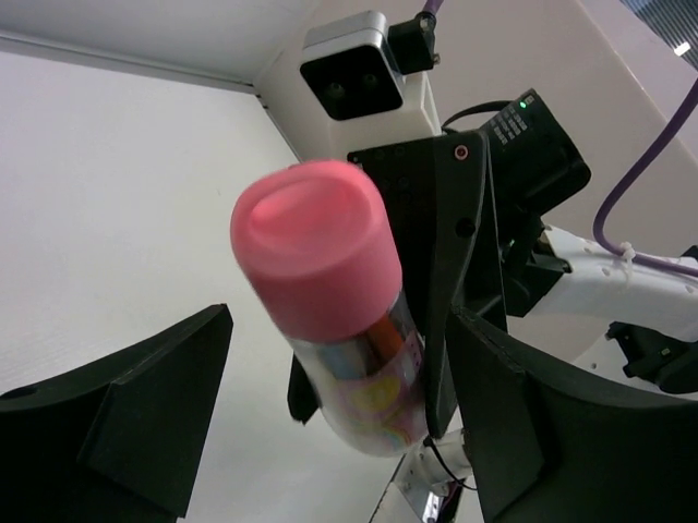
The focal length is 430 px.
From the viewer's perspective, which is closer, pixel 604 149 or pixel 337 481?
pixel 337 481

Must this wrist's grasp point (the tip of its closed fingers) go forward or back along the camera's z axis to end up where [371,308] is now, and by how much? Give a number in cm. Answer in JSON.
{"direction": "back", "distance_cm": 3.0}

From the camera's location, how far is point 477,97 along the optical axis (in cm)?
78.8

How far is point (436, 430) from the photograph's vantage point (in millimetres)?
151

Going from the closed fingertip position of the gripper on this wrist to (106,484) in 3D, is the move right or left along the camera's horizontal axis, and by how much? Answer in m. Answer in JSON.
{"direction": "left", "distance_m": 0.038}

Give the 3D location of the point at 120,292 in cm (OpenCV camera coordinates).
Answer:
(-23.8, 3.1, 43.5)

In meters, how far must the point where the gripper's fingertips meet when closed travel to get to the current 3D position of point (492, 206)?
0.095

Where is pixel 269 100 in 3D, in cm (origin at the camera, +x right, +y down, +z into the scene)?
(-19.0, -36.9, 97.5)

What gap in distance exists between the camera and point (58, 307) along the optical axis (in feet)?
1.255

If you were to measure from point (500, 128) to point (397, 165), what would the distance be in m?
0.098

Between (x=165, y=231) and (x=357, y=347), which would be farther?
(x=165, y=231)

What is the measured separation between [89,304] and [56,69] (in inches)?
12.94

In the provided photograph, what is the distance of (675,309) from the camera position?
0.365 metres

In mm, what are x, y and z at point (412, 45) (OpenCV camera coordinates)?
(28, -100, 196)

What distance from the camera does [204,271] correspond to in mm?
535

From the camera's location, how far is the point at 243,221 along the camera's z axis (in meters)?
0.107

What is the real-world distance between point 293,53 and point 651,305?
836mm

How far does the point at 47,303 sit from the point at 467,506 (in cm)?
66.1

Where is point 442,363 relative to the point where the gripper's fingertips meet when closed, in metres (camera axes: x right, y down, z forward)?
(0.039, 0.019, 0.008)

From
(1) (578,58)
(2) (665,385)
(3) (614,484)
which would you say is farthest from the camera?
(1) (578,58)

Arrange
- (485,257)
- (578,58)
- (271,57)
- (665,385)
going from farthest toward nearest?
1. (271,57)
2. (578,58)
3. (665,385)
4. (485,257)

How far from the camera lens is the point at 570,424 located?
6.2 centimetres

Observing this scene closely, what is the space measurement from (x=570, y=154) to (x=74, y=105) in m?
0.553

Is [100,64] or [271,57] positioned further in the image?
[271,57]

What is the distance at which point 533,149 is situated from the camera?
0.270 m

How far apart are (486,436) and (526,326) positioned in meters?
0.840

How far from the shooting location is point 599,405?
58mm
